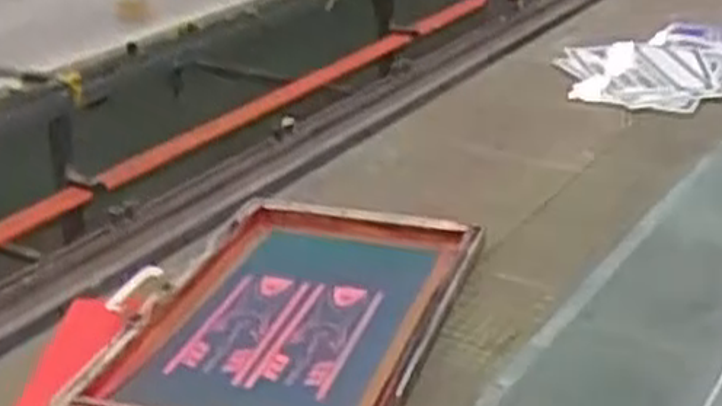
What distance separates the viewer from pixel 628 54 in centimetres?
240.2

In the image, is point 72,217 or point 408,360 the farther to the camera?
point 72,217

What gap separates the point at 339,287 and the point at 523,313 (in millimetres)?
262

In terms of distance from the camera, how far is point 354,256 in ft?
5.319

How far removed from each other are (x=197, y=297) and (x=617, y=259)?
0.608 meters

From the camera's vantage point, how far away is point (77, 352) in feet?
4.386

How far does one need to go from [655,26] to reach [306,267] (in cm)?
138.3

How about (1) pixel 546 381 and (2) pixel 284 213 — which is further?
(2) pixel 284 213

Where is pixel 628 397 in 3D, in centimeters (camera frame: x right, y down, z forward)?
(33.2, 24.3, 133.3)

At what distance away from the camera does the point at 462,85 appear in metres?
2.284

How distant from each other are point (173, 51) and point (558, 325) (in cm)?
146.8

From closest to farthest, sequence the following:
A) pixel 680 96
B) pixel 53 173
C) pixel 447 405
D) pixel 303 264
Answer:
1. pixel 447 405
2. pixel 303 264
3. pixel 680 96
4. pixel 53 173

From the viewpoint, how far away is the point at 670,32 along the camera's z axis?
2.574m

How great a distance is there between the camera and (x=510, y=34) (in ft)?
8.192

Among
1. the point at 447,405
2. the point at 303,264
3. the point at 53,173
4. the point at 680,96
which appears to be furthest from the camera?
the point at 53,173

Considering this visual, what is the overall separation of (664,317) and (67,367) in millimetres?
771

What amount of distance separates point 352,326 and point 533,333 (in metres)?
0.246

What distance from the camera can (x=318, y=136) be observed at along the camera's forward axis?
197.4 centimetres

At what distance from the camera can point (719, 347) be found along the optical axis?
138.6cm

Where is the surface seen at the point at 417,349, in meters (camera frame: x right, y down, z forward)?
(0.071, 0.187, 1.373)

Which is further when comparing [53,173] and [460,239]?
[53,173]

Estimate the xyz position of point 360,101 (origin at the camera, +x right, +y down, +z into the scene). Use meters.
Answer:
(-0.001, -0.195, 2.079)

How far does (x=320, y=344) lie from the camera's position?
143.7 centimetres
